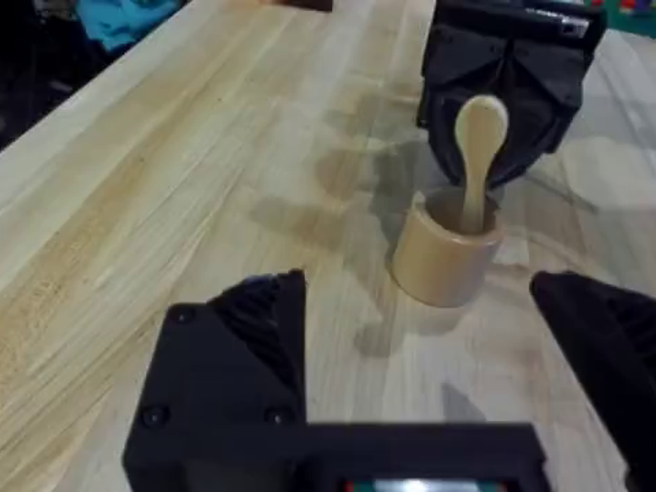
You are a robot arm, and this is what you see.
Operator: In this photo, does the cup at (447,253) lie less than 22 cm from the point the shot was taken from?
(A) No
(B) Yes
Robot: (A) No
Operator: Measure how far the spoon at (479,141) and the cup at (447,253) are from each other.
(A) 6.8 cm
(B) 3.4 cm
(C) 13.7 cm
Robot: (A) 6.8 cm
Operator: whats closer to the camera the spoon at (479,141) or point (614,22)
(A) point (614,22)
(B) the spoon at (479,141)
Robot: (B) the spoon at (479,141)
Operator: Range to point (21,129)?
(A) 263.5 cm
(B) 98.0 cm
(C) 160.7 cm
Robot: (C) 160.7 cm
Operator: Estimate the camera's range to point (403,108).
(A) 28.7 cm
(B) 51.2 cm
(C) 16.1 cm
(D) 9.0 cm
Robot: (B) 51.2 cm
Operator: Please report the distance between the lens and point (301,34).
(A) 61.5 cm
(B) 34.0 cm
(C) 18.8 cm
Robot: (A) 61.5 cm
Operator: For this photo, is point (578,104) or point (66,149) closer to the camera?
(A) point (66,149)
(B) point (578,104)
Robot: (B) point (578,104)
